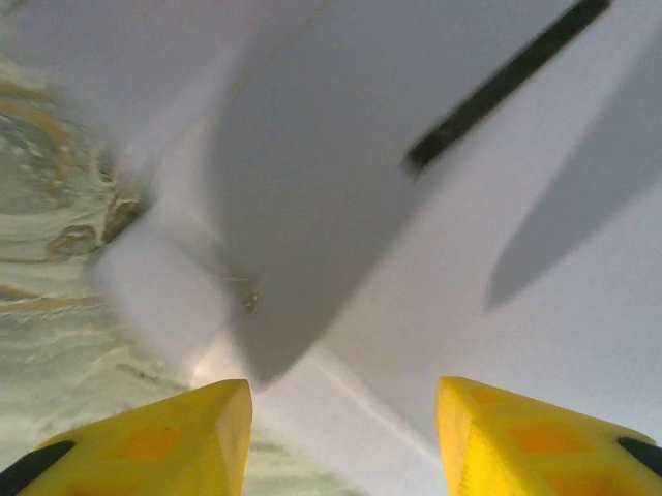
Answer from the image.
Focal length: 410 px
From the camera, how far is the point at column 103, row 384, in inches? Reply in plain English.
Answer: The point at column 103, row 384 appears at a camera distance of 3.8 in.
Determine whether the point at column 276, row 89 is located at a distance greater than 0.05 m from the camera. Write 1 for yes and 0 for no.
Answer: 1
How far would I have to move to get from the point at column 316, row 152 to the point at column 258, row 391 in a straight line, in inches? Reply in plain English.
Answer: The direct distance between the point at column 316, row 152 and the point at column 258, row 391 works out to 2.6 in.
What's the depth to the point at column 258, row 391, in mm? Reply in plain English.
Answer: From the viewpoint of this photo, the point at column 258, row 391 is 112 mm away.
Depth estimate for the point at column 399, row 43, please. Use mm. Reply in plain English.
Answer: The point at column 399, row 43 lies at roughly 91 mm from the camera.
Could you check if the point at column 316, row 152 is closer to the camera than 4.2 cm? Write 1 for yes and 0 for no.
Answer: 0
